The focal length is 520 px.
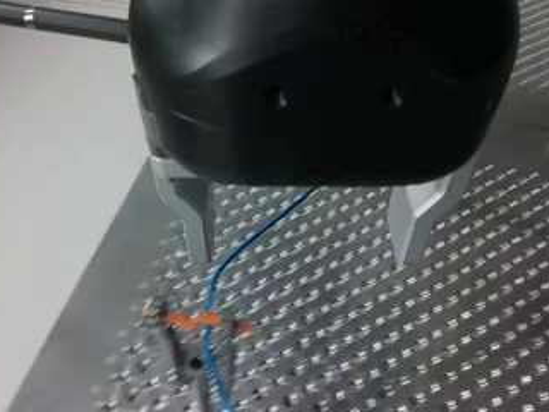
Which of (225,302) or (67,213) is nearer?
(225,302)

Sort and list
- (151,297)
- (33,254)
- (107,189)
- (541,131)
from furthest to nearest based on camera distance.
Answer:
(541,131)
(107,189)
(33,254)
(151,297)

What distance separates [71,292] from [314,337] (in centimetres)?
18.3

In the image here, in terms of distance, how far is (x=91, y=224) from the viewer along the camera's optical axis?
431 millimetres

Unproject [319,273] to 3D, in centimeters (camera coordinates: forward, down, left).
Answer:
(39.5, 5.2, -3.5)

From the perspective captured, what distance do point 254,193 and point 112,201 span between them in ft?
0.40

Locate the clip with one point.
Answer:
(194, 320)

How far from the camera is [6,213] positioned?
0.44 meters

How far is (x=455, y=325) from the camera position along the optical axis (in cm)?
37.0

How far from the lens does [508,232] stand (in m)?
0.43

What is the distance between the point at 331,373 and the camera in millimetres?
343

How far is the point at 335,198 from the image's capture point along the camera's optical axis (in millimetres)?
448

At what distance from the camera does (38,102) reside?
54.8 centimetres

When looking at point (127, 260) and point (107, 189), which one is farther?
point (107, 189)

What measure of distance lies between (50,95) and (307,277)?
356mm

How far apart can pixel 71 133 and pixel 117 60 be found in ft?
0.45

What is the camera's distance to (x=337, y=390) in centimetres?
33.5

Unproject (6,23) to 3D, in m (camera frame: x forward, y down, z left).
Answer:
(0.686, -0.239, 0.352)
